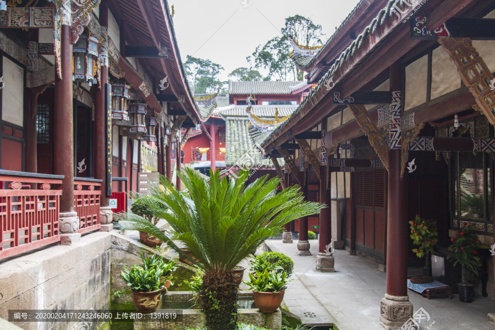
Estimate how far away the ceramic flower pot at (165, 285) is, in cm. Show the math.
Edge pixels: (166, 276), (162, 294)
True size ≈ 26.8 cm
Size in pixels = √((166 - 162)² + (294 - 276)²) = 18 px
Focal length ≈ 410 px
Depth = focal length · true size / size in pixels = 410 · 26.8 / 18 = 610.4 cm
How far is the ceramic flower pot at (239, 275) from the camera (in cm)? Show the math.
Edge pixels: (241, 266), (236, 287)
True size ≈ 37.0 cm
Size in pixels = √((241 - 236)² + (287 - 266)²) = 22 px
Depth = focal length · true size / size in pixels = 410 · 37.0 / 22 = 689.5 cm
